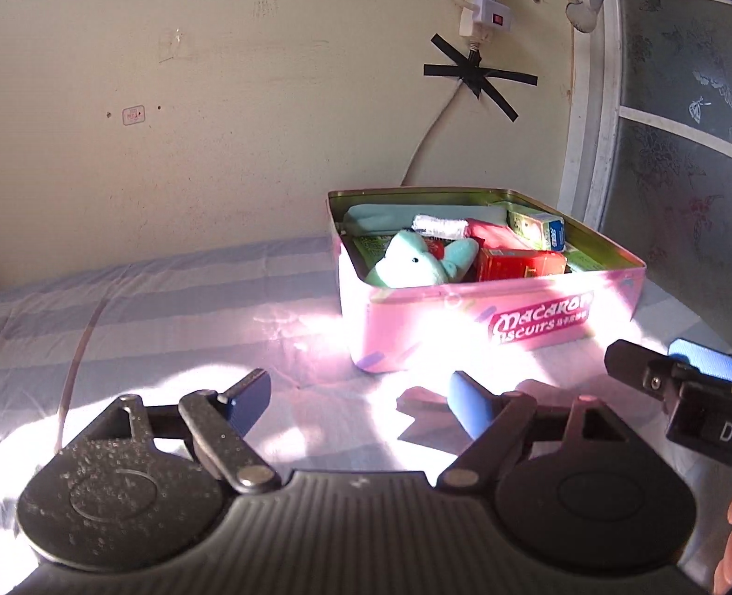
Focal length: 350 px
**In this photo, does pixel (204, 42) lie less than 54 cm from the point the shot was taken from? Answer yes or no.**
yes

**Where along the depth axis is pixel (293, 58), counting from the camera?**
36.5 cm

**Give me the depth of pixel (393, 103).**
43.6 cm

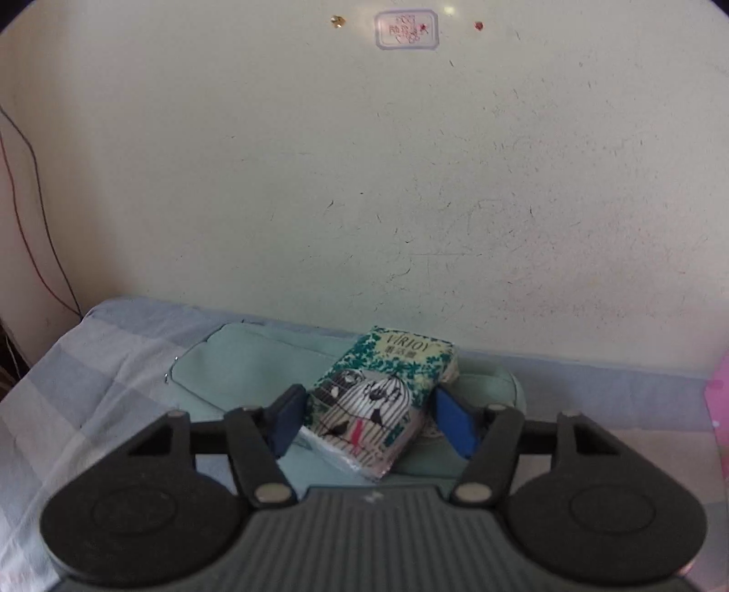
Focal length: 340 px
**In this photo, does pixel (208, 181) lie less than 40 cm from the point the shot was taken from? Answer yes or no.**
yes

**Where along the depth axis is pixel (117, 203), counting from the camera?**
25.3 cm

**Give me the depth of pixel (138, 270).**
30.3 cm

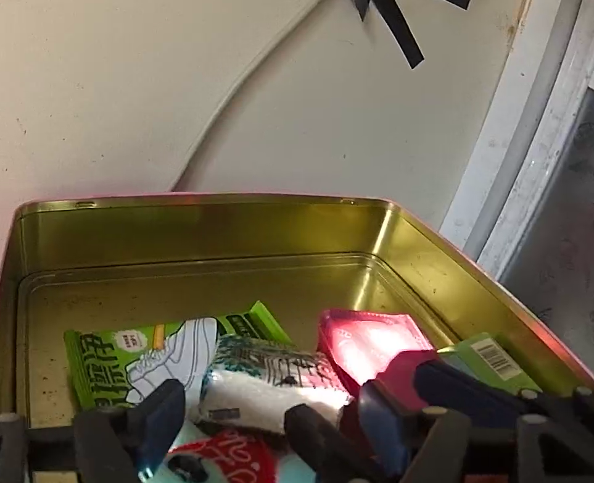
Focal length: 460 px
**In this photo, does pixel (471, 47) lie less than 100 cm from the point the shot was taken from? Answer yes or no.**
yes

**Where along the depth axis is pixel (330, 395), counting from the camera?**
16.5 cm

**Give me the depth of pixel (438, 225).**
56.8 cm

